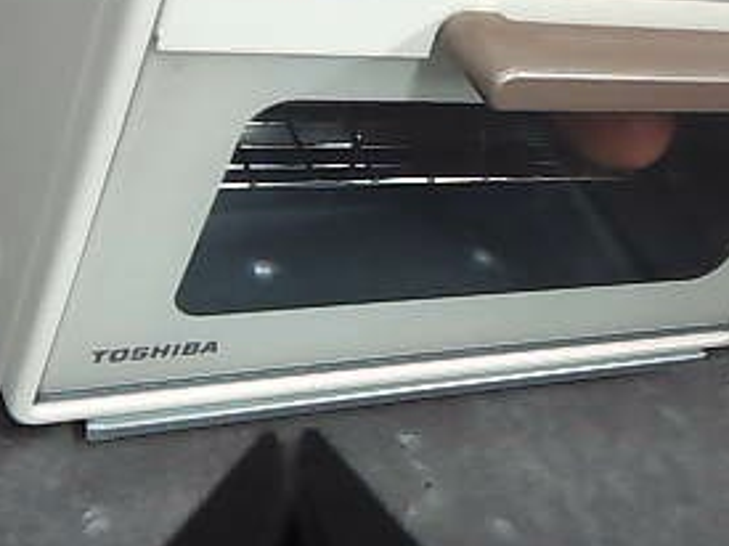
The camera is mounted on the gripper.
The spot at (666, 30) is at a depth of 32.2cm.
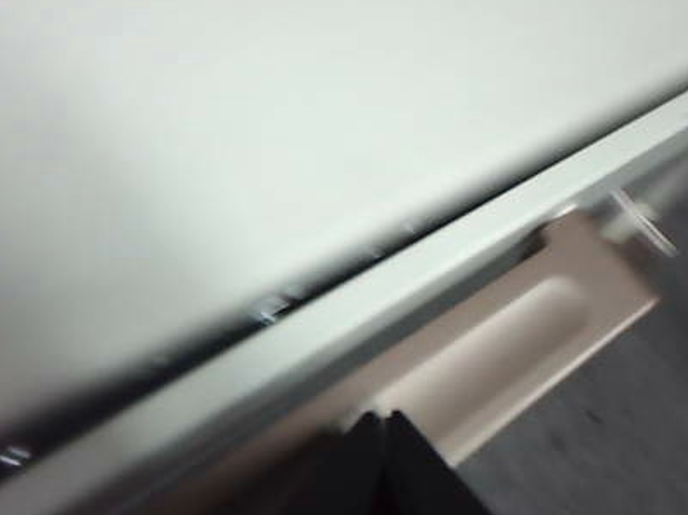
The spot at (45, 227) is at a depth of 12.0cm.
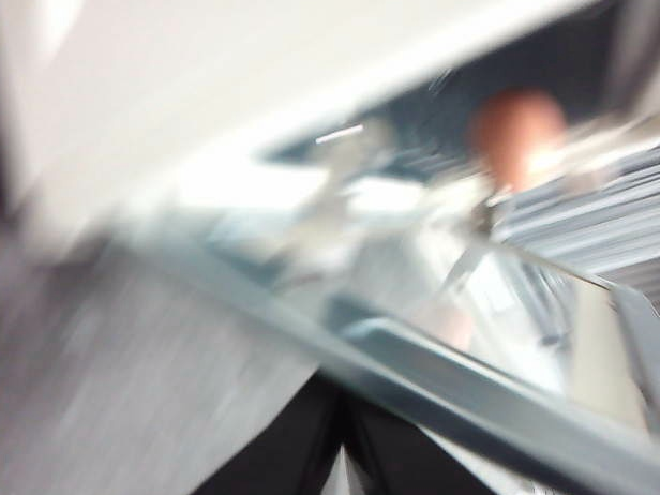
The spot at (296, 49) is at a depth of 9.4cm.
